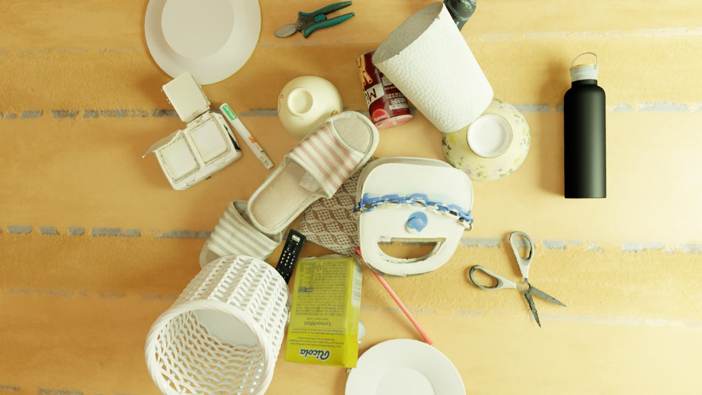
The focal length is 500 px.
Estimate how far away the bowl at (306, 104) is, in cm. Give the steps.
Edge pixels: (281, 121), (334, 85)
Real size ≈ 11.1 cm
Apparent size = √((334 - 281)² + (121 - 85)²) = 64 px
Distance from the camera = focal length · real size / apparent size = 500 · 11.1 / 64 = 86.7 cm
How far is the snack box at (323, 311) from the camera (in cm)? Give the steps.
Edge pixels: (333, 255), (320, 365)
Real size ≈ 18.5 cm
Apparent size = √((333 - 320)² + (365 - 255)²) = 111 px
Distance from the camera = focal length · real size / apparent size = 500 · 18.5 / 111 = 83.3 cm
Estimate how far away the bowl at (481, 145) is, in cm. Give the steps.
Edge pixels: (450, 164), (523, 115)
Real size ≈ 14.4 cm
Apparent size = √((523 - 450)² + (164 - 115)²) = 88 px
Distance from the camera = focal length · real size / apparent size = 500 · 14.4 / 88 = 81.8 cm
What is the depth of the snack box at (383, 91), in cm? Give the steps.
Edge pixels: (371, 51), (393, 127)
Real size ≈ 13.3 cm
Apparent size = √((393 - 371)² + (127 - 51)²) = 79 px
Distance from the camera = focal length · real size / apparent size = 500 · 13.3 / 79 = 84.2 cm
